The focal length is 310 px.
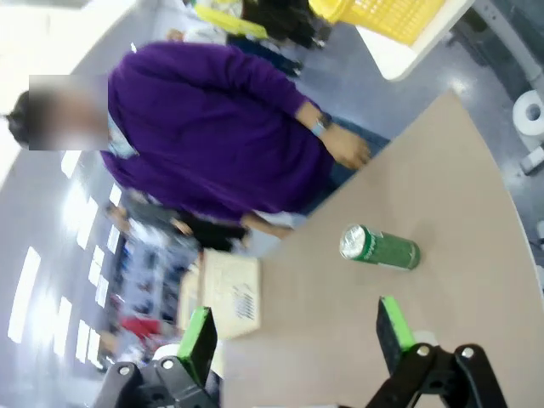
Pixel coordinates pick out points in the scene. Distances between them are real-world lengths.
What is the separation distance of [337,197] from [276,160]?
0.594 feet

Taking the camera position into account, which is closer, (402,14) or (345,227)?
(402,14)

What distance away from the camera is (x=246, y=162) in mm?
767

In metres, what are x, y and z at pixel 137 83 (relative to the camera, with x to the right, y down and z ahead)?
(-0.298, -0.301, 0.633)

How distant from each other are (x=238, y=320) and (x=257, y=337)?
12.4 cm

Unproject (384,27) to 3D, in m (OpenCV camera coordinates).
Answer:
(0.215, -0.338, 0.464)

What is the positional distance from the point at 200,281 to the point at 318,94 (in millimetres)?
2313

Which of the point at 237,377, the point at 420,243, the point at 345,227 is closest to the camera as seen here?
the point at 420,243

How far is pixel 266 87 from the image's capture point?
666 millimetres

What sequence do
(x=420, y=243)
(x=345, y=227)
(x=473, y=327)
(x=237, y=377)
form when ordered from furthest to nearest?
(x=237, y=377) → (x=345, y=227) → (x=420, y=243) → (x=473, y=327)

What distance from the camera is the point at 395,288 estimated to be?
0.508 metres

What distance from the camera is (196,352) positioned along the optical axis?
0.102 m

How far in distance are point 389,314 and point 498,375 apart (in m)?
0.334

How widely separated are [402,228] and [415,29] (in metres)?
0.388

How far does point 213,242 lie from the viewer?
3.511 m

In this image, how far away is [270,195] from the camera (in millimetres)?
858

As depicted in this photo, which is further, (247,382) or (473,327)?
(247,382)

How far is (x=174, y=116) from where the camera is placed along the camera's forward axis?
67.4cm

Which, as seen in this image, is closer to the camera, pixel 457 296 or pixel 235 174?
pixel 457 296

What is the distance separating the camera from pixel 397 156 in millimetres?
575

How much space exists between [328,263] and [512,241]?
0.469 metres

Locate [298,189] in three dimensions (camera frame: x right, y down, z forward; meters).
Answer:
(0.091, -0.066, 0.857)

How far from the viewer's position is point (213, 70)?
2.109 feet
